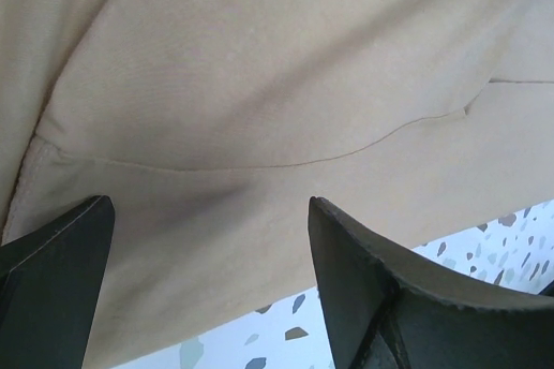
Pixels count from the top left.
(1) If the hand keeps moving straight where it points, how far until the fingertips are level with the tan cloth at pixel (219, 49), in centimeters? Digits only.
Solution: 5.1
